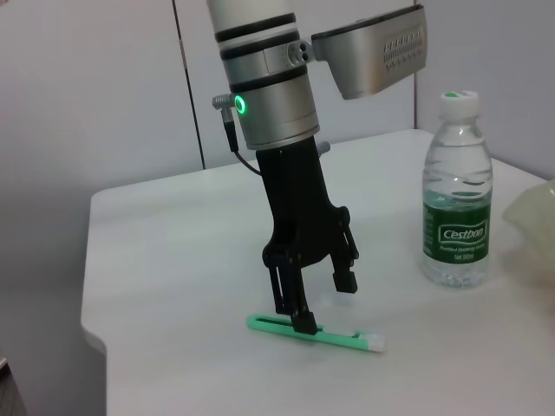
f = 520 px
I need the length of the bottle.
17.8cm.

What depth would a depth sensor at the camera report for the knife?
42.1cm.

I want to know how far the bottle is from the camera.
46.5cm.

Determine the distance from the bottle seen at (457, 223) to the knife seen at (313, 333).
16.2cm.

